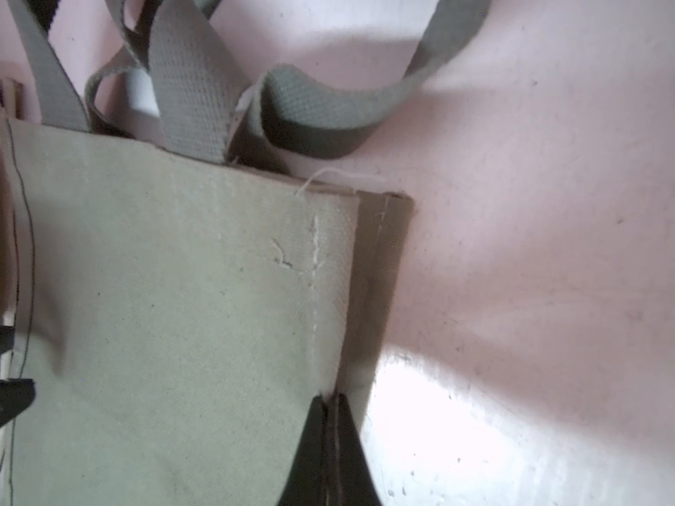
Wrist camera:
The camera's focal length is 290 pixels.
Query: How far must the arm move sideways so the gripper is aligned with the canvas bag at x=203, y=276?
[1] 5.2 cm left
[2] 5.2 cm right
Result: 1
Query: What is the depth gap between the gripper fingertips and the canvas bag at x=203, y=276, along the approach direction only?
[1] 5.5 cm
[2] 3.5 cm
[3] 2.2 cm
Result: 2
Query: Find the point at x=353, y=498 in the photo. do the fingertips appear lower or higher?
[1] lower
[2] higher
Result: 2
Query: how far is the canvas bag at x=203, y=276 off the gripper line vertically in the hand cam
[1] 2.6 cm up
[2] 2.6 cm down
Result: 1
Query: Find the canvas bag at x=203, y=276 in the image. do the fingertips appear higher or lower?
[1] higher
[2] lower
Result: 2
